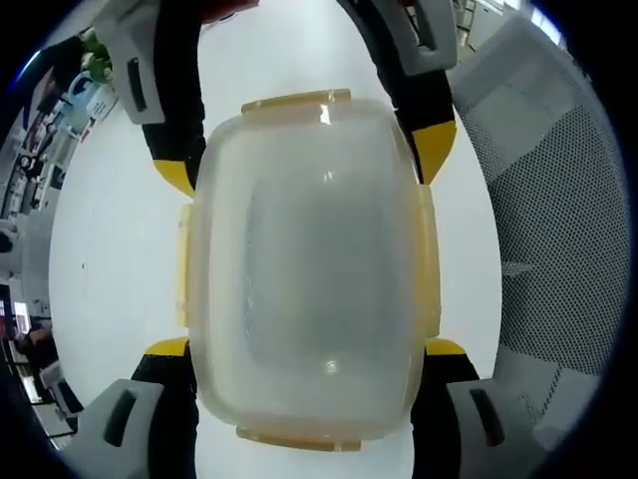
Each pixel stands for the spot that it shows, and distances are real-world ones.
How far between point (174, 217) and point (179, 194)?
25mm

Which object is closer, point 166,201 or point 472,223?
point 472,223

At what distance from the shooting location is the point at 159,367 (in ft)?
0.179

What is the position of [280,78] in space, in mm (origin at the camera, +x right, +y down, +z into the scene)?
(-39, -193, 193)

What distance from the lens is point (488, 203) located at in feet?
0.445

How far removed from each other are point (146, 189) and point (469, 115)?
397mm

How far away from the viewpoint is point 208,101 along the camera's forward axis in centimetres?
20.7

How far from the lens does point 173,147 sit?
0.242 feet

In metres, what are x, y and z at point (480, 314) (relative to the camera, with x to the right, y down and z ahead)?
(0.134, 0.058, 0.121)

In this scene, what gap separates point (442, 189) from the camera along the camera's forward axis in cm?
14.5

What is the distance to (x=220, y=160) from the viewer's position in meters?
0.103

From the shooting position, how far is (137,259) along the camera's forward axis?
0.180m

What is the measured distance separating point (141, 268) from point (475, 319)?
0.327 meters

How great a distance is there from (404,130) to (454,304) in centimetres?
12.8

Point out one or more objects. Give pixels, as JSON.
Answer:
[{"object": "clear plastic food container", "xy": [309, 264]}, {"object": "grey mesh chair", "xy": [553, 220]}, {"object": "white table", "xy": [110, 249]}]

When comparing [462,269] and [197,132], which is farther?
[462,269]

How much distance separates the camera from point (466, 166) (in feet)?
0.474

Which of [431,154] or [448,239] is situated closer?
[431,154]
